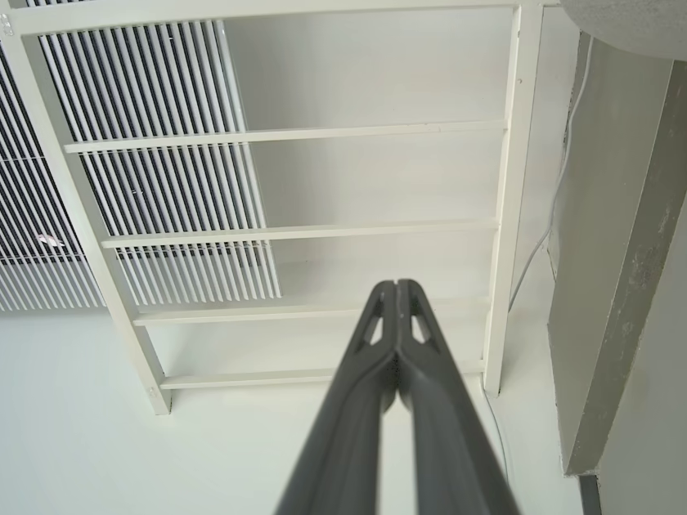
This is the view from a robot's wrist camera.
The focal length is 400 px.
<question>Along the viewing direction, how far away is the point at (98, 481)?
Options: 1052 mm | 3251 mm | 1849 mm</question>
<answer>1052 mm</answer>
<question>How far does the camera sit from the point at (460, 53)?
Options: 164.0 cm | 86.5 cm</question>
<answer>86.5 cm</answer>
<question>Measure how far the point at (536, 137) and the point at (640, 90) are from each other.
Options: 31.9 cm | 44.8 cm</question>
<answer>31.9 cm</answer>
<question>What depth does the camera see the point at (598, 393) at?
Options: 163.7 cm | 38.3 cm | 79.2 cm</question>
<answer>79.2 cm</answer>
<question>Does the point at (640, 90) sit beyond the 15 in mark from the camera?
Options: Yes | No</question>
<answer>Yes</answer>
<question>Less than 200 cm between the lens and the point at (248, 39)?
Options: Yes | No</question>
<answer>Yes</answer>
